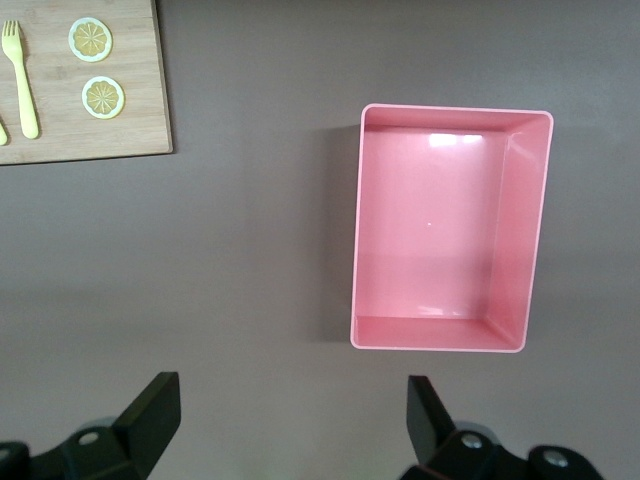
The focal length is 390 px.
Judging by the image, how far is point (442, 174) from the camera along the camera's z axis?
58.8cm

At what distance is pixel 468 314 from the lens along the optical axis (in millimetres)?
624

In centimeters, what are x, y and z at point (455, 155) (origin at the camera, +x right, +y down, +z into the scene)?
(20.1, -13.0, 58.3)

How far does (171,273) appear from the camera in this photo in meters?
0.609

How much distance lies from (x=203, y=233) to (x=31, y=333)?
0.331 metres

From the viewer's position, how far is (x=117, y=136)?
56.6 cm

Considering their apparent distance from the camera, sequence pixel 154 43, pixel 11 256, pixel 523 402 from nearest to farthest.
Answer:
1. pixel 154 43
2. pixel 11 256
3. pixel 523 402

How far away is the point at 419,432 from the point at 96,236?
611mm

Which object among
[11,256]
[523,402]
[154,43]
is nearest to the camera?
[154,43]

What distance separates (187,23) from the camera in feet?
1.806

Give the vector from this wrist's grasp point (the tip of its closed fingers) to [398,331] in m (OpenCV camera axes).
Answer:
(0.123, 0.073, 0.407)

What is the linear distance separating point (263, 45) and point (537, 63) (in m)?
0.400

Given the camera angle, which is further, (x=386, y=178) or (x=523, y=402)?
(x=523, y=402)

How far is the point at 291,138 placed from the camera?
0.578m

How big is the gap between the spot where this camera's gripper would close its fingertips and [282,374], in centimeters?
50.3

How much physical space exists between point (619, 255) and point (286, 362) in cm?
55.9

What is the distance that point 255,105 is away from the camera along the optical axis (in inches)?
22.43

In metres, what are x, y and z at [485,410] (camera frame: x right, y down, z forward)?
(0.276, 0.286, 0.650)

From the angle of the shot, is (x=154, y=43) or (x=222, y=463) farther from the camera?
(x=222, y=463)

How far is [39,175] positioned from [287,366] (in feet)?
1.592

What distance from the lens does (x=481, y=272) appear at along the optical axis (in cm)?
61.3

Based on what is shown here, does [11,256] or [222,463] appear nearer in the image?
[11,256]

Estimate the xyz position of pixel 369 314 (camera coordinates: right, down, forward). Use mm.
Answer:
(75, 117, 622)

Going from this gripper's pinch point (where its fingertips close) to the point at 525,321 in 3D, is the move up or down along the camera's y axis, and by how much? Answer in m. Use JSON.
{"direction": "down", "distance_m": 0.050}

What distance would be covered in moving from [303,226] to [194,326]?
0.789 feet

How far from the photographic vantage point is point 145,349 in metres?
0.629

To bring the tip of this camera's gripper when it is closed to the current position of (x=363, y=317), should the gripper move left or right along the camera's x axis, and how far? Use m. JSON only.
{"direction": "right", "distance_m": 0.076}
